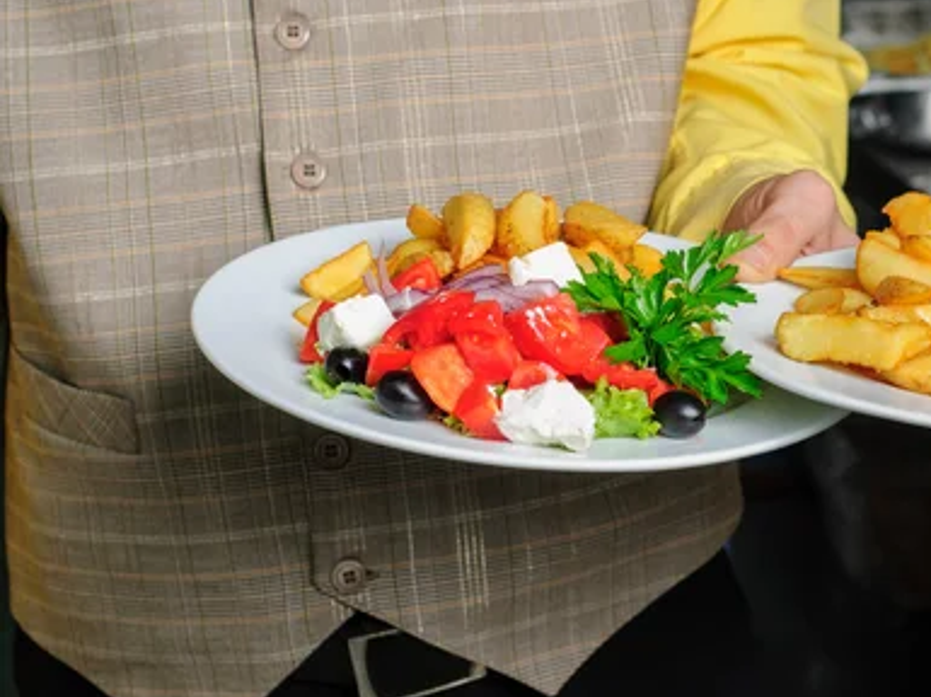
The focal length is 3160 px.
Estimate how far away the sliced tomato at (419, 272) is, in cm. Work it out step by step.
Edge pixels: (390, 281), (442, 280)
Actual span: about 2.2 cm
Span in the image = sqrt((442 - 390)^2 + (281 - 280)^2) = 52 px
Distance = focal length * actual span / span in the image = 3160 * 2.2 / 52 = 133.7 cm
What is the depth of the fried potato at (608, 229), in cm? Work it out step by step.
Edge pixels: (562, 223), (645, 230)
Actual span: about 3.7 cm
Span in the image = sqrt((645 - 562)^2 + (230 - 223)^2) = 83 px
Distance = focal length * actual span / span in the image = 3160 * 3.7 / 83 = 140.9 cm
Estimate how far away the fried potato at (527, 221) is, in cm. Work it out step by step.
Edge pixels: (524, 191), (524, 255)
Actual span: about 2.8 cm
Span in the image = 255 - 191 = 64 px
Distance = focal length * actual span / span in the image = 3160 * 2.8 / 64 = 138.2 cm
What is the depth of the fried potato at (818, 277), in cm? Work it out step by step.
Edge pixels: (777, 277), (856, 277)
Actual span: about 3.5 cm
Span in the image = 856 - 777 = 79 px
Distance = focal length * actual span / span in the image = 3160 * 3.5 / 79 = 140.0 cm
